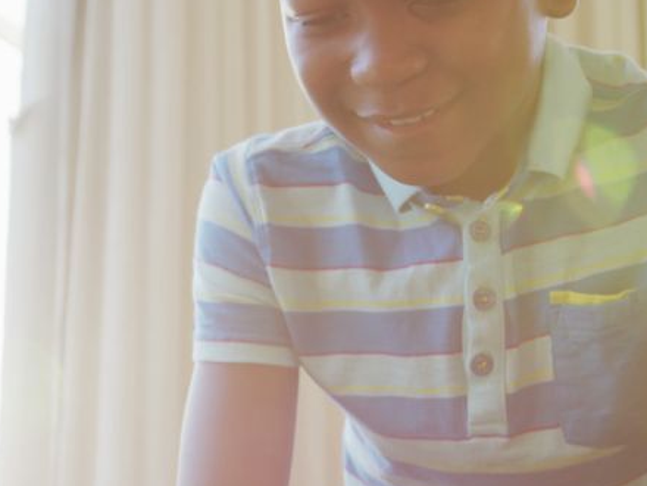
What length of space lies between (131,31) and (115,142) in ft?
0.72

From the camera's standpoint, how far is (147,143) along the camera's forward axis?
2.76m

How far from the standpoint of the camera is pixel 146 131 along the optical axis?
2.76m

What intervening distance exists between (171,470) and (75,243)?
0.46 meters

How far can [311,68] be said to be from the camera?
1.13 m

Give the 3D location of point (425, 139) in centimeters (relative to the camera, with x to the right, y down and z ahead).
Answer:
(8, -8, 113)

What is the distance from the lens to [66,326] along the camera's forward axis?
8.68ft

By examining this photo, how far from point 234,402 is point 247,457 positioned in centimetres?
5

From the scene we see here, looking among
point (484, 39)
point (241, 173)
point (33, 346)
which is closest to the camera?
point (484, 39)

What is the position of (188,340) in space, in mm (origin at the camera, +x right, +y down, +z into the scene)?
(-255, 186, 2731)

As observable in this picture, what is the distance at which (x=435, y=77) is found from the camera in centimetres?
109

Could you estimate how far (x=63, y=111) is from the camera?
2712 mm

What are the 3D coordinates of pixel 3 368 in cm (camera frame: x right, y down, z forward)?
(-57, 22, 255)

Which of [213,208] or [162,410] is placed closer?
[213,208]

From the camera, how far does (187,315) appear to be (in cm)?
271

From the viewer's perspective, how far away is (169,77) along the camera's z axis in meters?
2.77

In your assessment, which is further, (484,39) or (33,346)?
(33,346)

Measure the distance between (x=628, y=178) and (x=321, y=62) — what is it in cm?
26

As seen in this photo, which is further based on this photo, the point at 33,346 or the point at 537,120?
the point at 33,346

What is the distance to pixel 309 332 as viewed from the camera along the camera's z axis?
1.24m

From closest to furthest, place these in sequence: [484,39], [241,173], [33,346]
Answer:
[484,39] → [241,173] → [33,346]

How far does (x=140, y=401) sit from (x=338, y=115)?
157 cm

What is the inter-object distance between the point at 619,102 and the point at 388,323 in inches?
10.5
